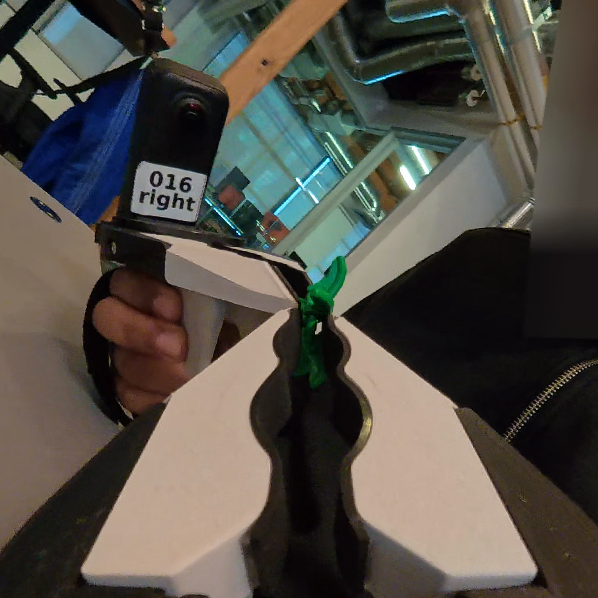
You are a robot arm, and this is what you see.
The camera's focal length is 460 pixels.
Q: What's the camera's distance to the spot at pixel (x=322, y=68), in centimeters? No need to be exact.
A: Looks like 534cm.
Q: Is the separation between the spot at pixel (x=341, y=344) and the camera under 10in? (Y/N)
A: Y
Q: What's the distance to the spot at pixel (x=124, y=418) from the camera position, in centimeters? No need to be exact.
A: About 27cm from the camera.
